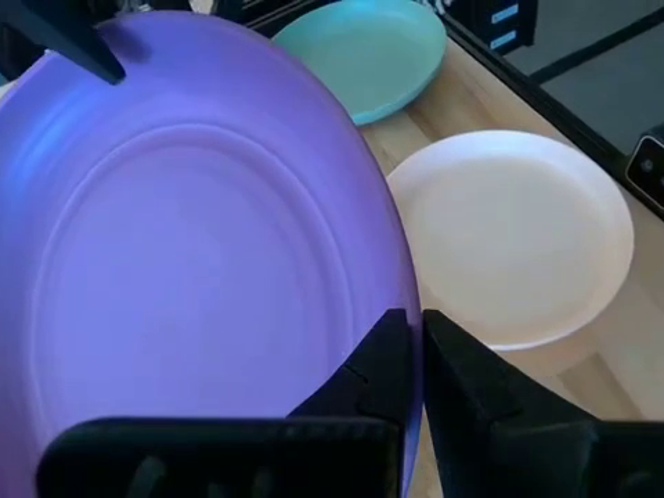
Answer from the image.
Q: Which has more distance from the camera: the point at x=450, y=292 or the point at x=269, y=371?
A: the point at x=450, y=292
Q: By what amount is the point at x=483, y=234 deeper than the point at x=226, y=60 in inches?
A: 7.8 inches
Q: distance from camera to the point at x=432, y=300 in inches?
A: 12.5 inches
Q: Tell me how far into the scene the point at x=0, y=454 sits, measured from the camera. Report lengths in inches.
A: 6.9 inches
